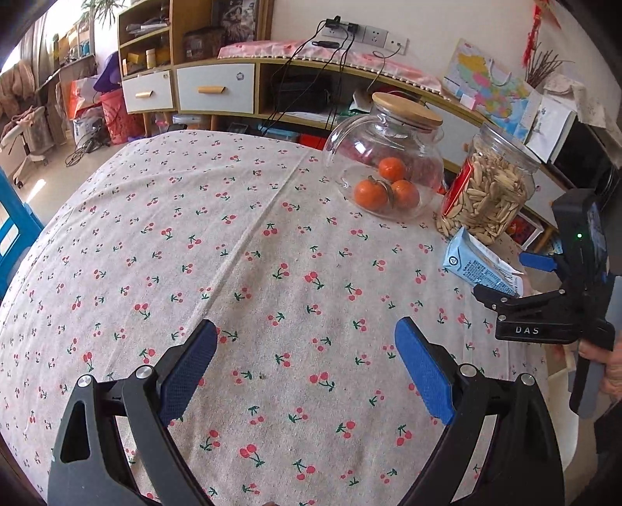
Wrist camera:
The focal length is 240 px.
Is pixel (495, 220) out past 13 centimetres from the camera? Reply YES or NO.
YES

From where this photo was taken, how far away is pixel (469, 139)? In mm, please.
584 millimetres

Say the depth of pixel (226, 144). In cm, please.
33.4 centimetres

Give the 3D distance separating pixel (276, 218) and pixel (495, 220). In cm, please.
25.8 centimetres

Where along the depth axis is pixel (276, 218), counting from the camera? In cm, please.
24.6 centimetres

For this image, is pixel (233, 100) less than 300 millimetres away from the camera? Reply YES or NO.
NO

